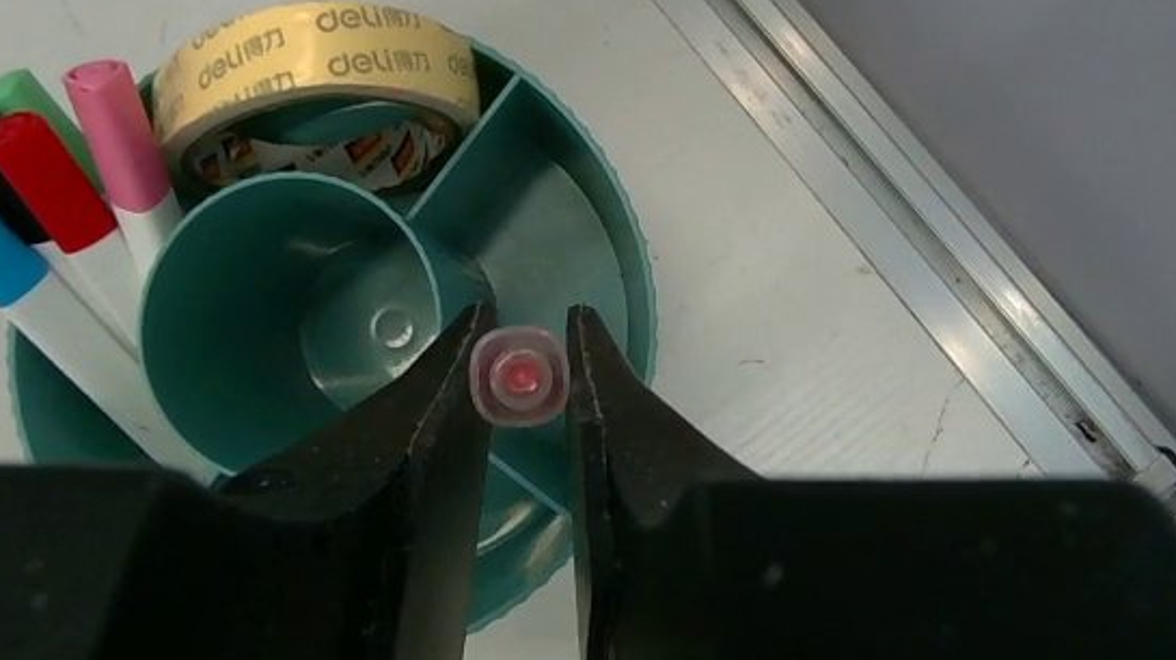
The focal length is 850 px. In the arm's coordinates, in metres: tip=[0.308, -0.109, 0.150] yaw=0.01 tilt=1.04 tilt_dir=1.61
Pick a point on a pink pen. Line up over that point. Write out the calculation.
Pink pen: pixel (102, 91)
Going straight down, the gripper lands at: (530, 328)
Error right in the picture: about -0.085 m
Error up in the picture: about 0.045 m
Picture right, in the arm's axes = (cos(yaw), sin(yaw)) = (cos(0.01), sin(0.01)) = (1.000, 0.010)
Picture up, in the arm's axes = (-sin(yaw), cos(yaw)) = (-0.010, 1.000)
Move = error right * picture right + error up * picture up = -0.085 * (1.000, 0.010) + 0.045 * (-0.010, 1.000) = (-0.085, 0.044) m
New position = tip + move = (0.308, -0.109) + (-0.085, 0.044) = (0.223, -0.065) m
Distance to move = sqrt((-0.085)^2 + 0.044^2) = 0.096 m
Already lined up (within 0.02 m)? 0.096 >= 0.02, so no
